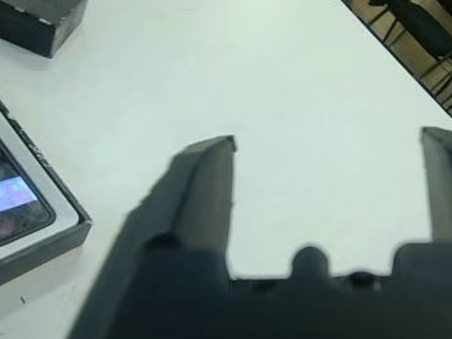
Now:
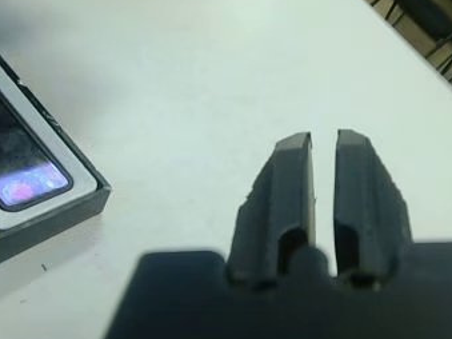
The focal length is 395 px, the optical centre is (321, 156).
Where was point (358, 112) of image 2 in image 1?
[350, 134]
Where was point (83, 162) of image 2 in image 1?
[66, 196]
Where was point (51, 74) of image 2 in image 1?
[42, 102]
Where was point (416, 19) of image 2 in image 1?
[417, 36]
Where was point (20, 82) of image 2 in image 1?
[9, 115]
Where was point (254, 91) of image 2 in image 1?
[243, 117]
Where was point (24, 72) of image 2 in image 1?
[14, 106]
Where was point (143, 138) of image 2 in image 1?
[129, 166]
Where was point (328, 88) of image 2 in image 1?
[319, 113]
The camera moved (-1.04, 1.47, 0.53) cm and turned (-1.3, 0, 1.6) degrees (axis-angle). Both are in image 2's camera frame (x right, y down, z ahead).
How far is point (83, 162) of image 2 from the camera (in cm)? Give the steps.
In image 1: (66, 196)
Lens distortion: small
With the camera's turn undone = (66, 196) rotated by (1.3, 0, -1.6) degrees = (68, 194)
Shift in y = 194 - 162 = 32 px
Pixels from centre = 194 - 156 = 38 px
Depth = (focal length · move down - pixels from centre · move ahead) / shift = (395 · 1.47 - 38 · 0.53) / 32 = (580.65 - 20.14) / 32 = 560.51 / 32 = 17.5 cm
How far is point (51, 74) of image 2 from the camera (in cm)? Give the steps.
In image 1: (42, 102)
Lens distortion: small
With the camera's turn undone = (42, 102) rotated by (1.3, 0, -1.6) degrees = (40, 101)
Shift in y = 101 - 74 = 27 px
Pixels from centre = 101 - 156 = -55 px
Depth = (focal length · move down - pixels from centre · move ahead) / shift = (395 · 1.47 - (-55) · 0.53) / 27 = (580.65 - (-29.15)) / 27 = 609.8 / 27 = 22.6 cm
